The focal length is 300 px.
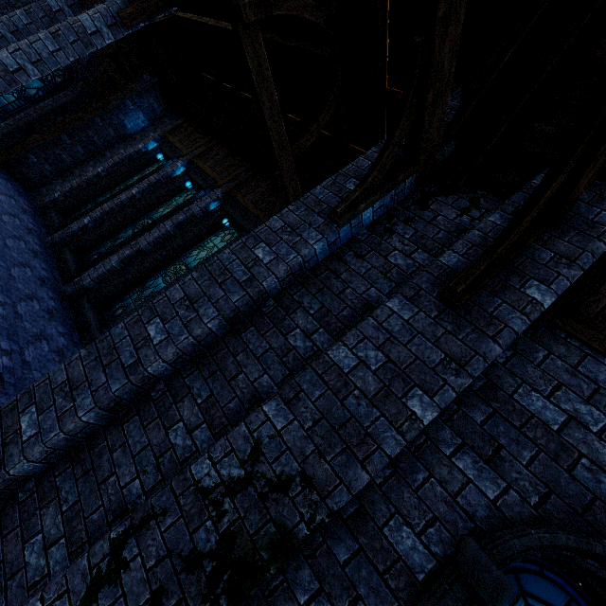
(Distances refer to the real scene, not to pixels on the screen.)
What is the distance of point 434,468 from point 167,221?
997 centimetres

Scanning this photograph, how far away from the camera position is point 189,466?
254 cm

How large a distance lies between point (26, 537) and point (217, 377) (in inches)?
84.9

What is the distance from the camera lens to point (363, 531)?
2281mm

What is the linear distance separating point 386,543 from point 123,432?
264 centimetres

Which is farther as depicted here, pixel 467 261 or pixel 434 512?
pixel 467 261

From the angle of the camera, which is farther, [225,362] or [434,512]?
[225,362]

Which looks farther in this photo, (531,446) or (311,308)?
(311,308)

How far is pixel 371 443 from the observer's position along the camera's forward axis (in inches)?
91.5

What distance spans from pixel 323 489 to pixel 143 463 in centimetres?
181

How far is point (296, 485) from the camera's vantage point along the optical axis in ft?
7.48

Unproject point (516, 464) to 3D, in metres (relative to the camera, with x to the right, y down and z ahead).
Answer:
(1.62, 1.23, 2.30)

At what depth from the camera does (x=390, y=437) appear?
232cm

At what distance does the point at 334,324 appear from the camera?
3.25 meters

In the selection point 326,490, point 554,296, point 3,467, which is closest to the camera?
point 326,490

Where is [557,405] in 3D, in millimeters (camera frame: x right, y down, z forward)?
(2052, 829, 2445)

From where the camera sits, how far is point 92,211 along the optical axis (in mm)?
11016

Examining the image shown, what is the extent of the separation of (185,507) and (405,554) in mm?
1677

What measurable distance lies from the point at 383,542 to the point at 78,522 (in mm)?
2681

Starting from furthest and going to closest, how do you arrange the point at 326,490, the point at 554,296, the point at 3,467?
the point at 3,467 > the point at 554,296 > the point at 326,490

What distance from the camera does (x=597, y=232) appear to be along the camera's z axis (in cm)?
286

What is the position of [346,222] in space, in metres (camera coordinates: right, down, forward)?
(0.51, -0.96, 3.60)

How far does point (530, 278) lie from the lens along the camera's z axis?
9.04 feet
